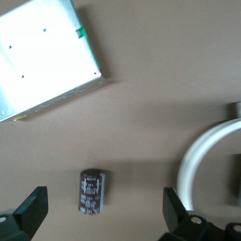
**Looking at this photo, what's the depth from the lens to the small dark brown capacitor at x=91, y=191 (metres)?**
About 0.226 m

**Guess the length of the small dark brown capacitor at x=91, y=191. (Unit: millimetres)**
About 54 mm

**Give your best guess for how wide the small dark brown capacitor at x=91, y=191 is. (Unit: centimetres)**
About 3.0 cm

